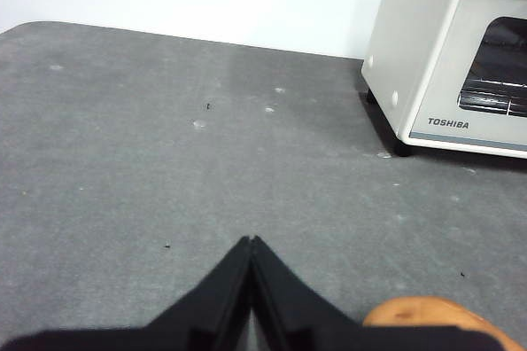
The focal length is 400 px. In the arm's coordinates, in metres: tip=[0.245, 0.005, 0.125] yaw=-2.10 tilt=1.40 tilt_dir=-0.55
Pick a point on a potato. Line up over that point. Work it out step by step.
Potato: at (438, 315)
Where the gripper would land: below the picture
Offset right in the picture ≈ 0.103 m
Offset up in the picture ≈ 0.046 m
Picture right, in the arm's axes = (cos(yaw), sin(yaw)) = (cos(-2.10), sin(-2.10)) = (-0.505, -0.863)
Picture up, in the arm's axes = (-sin(yaw), cos(yaw)) = (0.863, -0.505)
Move = offset right × picture right + offset up × picture up = 0.103 × (-0.505, -0.863) + 0.046 × (0.863, -0.505) = (-0.012, -0.112) m
New position = tip + move = (0.245, 0.005) + (-0.012, -0.112) = (0.233, -0.107) m
Length of the move = √((-0.012)² + (-0.112)²) = 0.113 m
Already lined up (within 0.02 m)? 0.113 ≥ 0.02, so no
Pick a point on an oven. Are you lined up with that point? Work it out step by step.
Oven: at (430, 54)
Where the gripper would land: below the picture
Offset right in the picture ≈ 0.162 m
Offset up in the picture ≈ 0.279 m
Picture right, in the arm's axes = (cos(yaw), sin(yaw)) = (cos(-2.10), sin(-2.10)) = (-0.505, -0.863)
Picture up, in the arm's axes = (-sin(yaw), cos(yaw)) = (0.863, -0.505)
Move = offset right × picture right + offset up × picture up = 0.162 × (-0.505, -0.863) + 0.279 × (0.863, -0.505) = (0.159, -0.281) m
New position = tip + move = (0.245, 0.005) + (0.159, -0.281) = (0.404, -0.276) m
Length of the move = √(0.159² + (-0.281)²) = 0.323 m
Lined up (within 0.02 m)? 0.323 ≥ 0.02, so no
